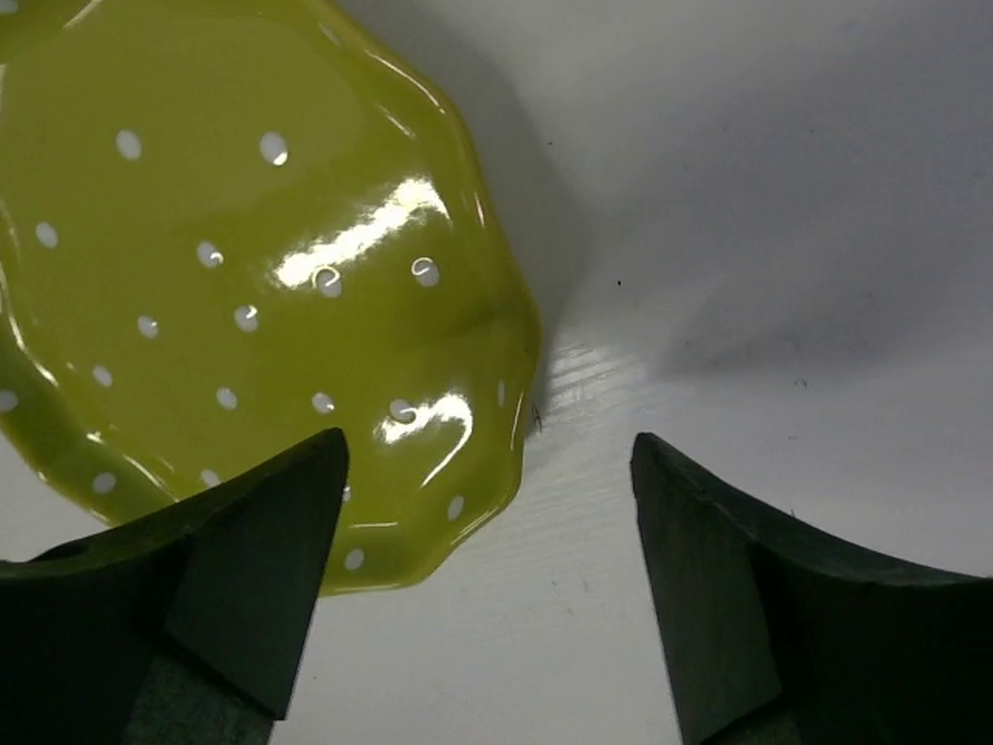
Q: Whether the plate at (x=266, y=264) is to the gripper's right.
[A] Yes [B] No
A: [B] No
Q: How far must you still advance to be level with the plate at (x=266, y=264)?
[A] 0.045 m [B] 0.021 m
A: [A] 0.045 m
